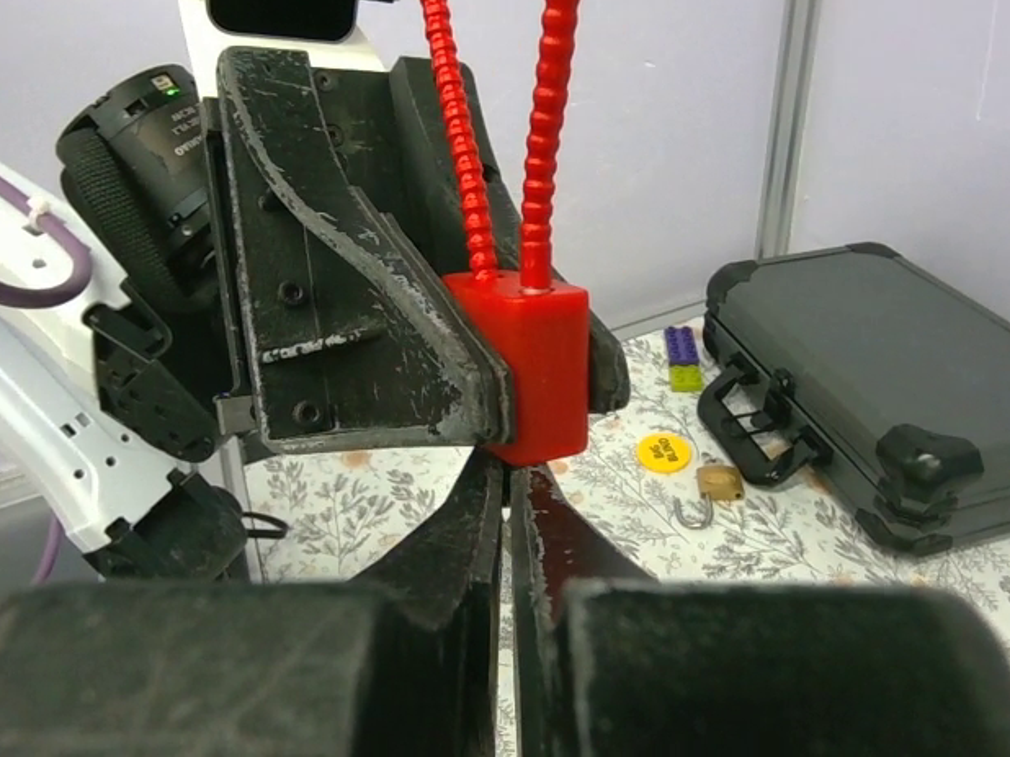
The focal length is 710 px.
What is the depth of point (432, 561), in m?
0.085
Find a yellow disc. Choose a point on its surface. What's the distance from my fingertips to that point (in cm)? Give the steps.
Where the fingertips would meet: at (507, 460), depth ≈ 14.9 cm
Yellow disc: at (665, 453), depth ≈ 65.9 cm
Forward = object depth - fingertip depth = 65.9 - 14.9 = 51.0 cm
Right of the fingertips ≈ 14.4 cm
Down from the fingertips ≈ 5.7 cm
Total distance = sqrt(forward^2 + right^2 + down^2) = sqrt(51.0^2 + 14.4^2 + 5.7^2) = 53.3 cm
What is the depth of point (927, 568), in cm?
53.4
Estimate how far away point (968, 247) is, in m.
0.713
